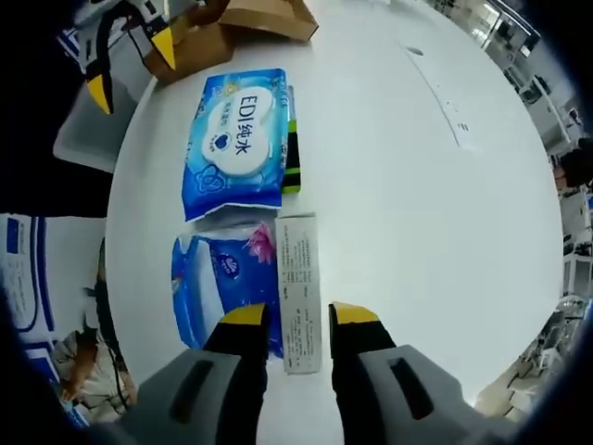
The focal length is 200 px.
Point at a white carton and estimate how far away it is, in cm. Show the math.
Location: (295, 231)
Edge pixels: (279, 295), (318, 293)
Size in the image = sqrt((318 - 279)^2 + (295 - 293)^2) = 39 px
True size: about 2.5 cm
Depth = focal length * true size / size in the image = 200 * 2.5 / 39 = 12.8 cm
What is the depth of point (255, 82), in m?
0.18
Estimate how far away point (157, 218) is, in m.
0.20
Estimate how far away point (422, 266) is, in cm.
17.4
